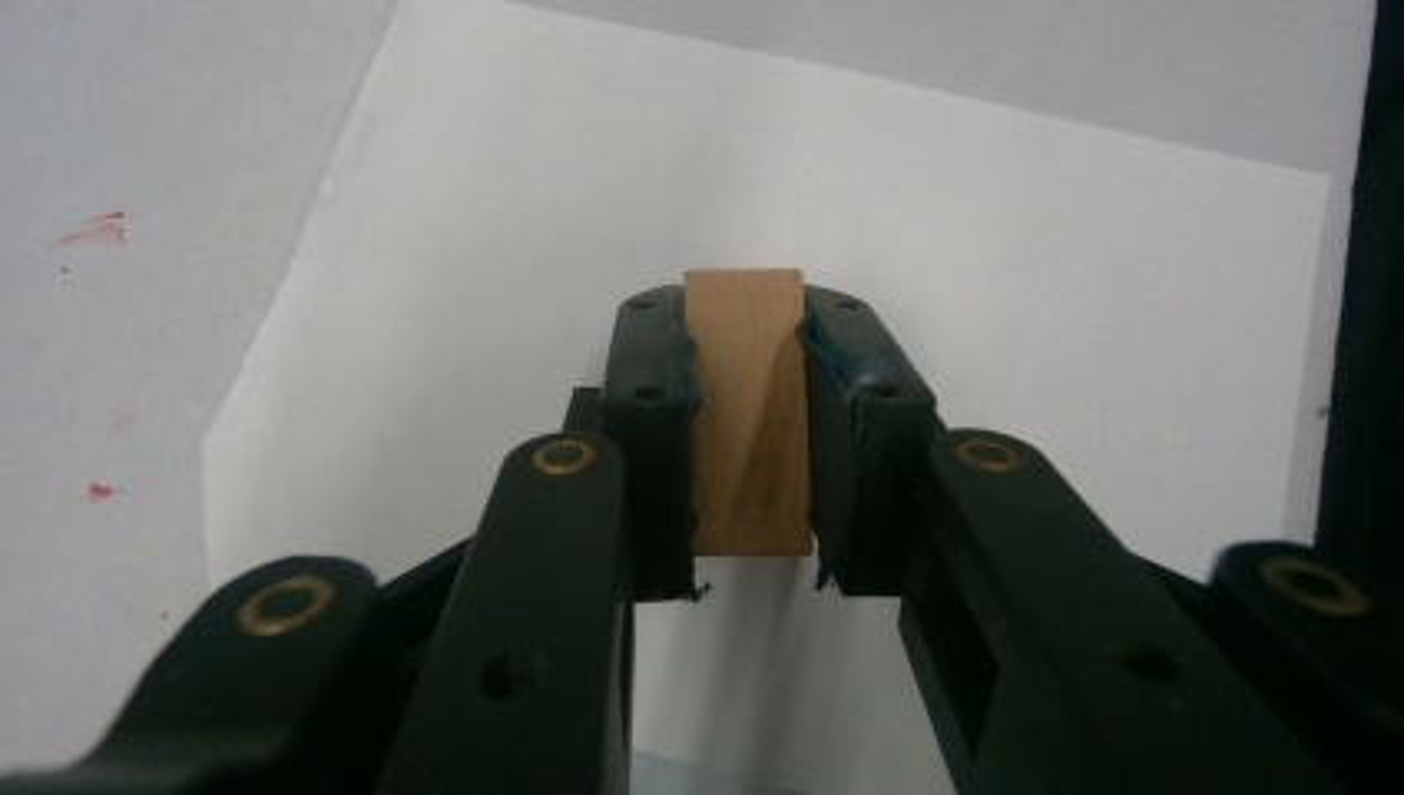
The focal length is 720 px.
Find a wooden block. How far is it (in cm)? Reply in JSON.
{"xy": [750, 405], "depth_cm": 9.9}
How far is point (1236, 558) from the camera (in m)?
0.066
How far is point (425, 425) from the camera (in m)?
0.112
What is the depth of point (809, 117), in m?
0.116
